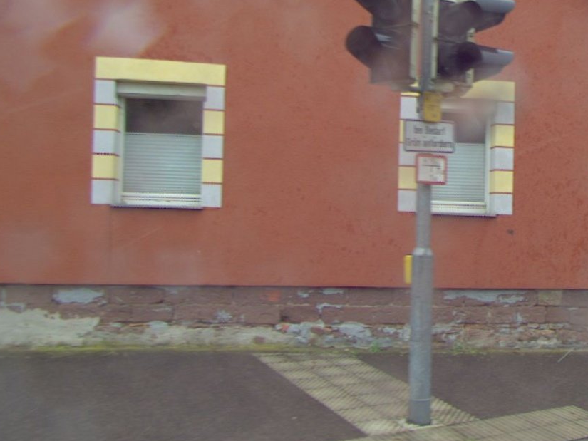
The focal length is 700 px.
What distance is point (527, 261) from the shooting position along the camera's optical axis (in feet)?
23.9

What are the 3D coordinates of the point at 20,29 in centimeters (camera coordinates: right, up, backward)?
(-259, 177, -724)

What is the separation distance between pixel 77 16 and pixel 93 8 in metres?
0.17

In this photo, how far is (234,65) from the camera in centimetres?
722

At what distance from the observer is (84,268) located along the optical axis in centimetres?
726

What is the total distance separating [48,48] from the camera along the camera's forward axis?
23.6ft

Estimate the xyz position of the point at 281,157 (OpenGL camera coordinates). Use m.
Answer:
(-0.10, 0.61, -7.26)

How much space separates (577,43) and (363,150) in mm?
2632

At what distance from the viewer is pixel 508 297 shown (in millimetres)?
7339

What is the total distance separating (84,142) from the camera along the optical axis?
23.8 feet

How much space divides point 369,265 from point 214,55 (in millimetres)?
2575

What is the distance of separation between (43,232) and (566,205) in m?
5.34

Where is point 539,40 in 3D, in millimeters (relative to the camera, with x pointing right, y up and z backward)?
(2653, 1877, -7243)

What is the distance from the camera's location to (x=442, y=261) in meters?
7.29

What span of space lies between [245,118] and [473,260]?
2.77 m

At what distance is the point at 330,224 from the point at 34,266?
2.86 metres

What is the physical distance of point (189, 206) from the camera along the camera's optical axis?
7.32 meters

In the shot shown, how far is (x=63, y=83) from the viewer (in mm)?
7245
